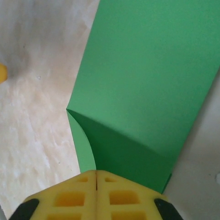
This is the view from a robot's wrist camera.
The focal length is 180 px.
> Gripper-to-green paper @ column 154, row 69 alignment offset, please. Roughly is fine. Tell me briefly.
You'd go 36 millimeters to the right and 48 millimeters up.
> If the end effector travels 30 millimeters straight along where it's pointed, does it stop short of the green paper @ column 154, row 69?
Yes.
